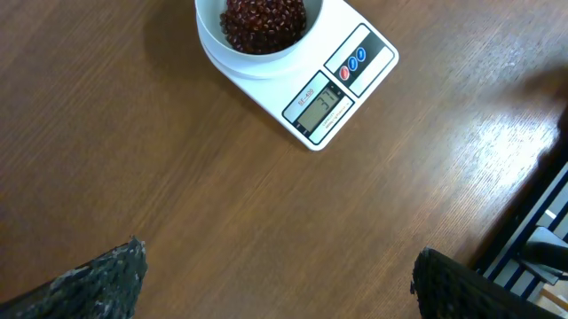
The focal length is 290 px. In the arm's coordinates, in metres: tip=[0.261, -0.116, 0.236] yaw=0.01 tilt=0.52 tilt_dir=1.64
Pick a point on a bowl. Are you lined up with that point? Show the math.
Bowl: at (222, 47)
Going straight down, the gripper lands at: (291, 201)
Offset right in the image: about -0.065 m
Offset up in the image: about 0.153 m
Image right, in the arm's axes = (cos(yaw), sin(yaw)) = (cos(0.01), sin(0.01)) = (1.000, 0.010)
Image up, in the arm's axes = (-sin(yaw), cos(yaw)) = (-0.010, 1.000)
Move = offset right * image right + offset up * image up = -0.065 * (1.000, 0.010) + 0.153 * (-0.010, 1.000) = (-0.067, 0.152) m
Goal = tip + move = (0.261, -0.116) + (-0.067, 0.152) = (0.194, 0.036) m
Length of the move = sqrt((-0.067)^2 + 0.152^2) = 0.166 m
Lined up (within 0.02 m)? 0.166 >= 0.02, so no
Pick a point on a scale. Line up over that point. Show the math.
Scale: at (312, 87)
Going straight down, the gripper lands at: (291, 201)
Offset right in the image: about 0.024 m
Offset up in the image: about 0.131 m
Image right, in the arm's axes = (cos(yaw), sin(yaw)) = (cos(0.01), sin(0.01)) = (1.000, 0.010)
Image up, in the arm's axes = (-sin(yaw), cos(yaw)) = (-0.010, 1.000)
Move = offset right * image right + offset up * image up = 0.024 * (1.000, 0.010) + 0.131 * (-0.010, 1.000) = (0.023, 0.131) m
Goal = tip + move = (0.261, -0.116) + (0.023, 0.131) = (0.284, 0.015) m
Length of the move = sqrt(0.023^2 + 0.131^2) = 0.133 m
Lined up before moving (within 0.02 m)? 0.133 >= 0.02, so no
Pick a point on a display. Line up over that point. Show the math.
Display: at (324, 102)
Going straight down, the gripper lands at: (291, 201)
Offset right in the image: about 0.037 m
Offset up in the image: about 0.115 m
Image right, in the arm's axes = (cos(yaw), sin(yaw)) = (cos(0.01), sin(0.01)) = (1.000, 0.010)
Image up, in the arm's axes = (-sin(yaw), cos(yaw)) = (-0.010, 1.000)
Move = offset right * image right + offset up * image up = 0.037 * (1.000, 0.010) + 0.115 * (-0.010, 1.000) = (0.036, 0.115) m
Goal = tip + move = (0.261, -0.116) + (0.036, 0.115) = (0.297, -0.001) m
Length of the move = sqrt(0.036^2 + 0.115^2) = 0.121 m
Lined up before moving (within 0.02 m)? 0.121 >= 0.02, so no
